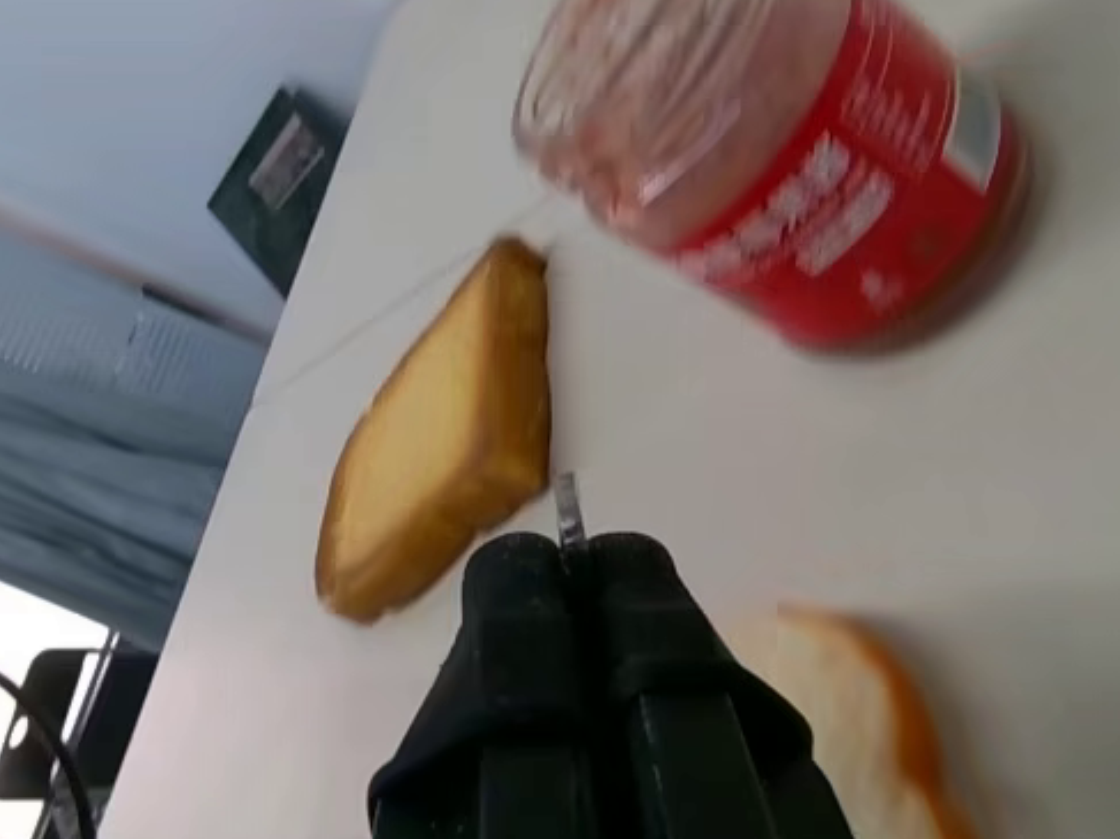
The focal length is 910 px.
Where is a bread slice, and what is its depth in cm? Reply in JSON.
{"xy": [445, 456], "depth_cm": 29.0}
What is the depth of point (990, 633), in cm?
13.9
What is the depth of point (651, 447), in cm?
23.5
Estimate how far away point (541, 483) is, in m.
0.269
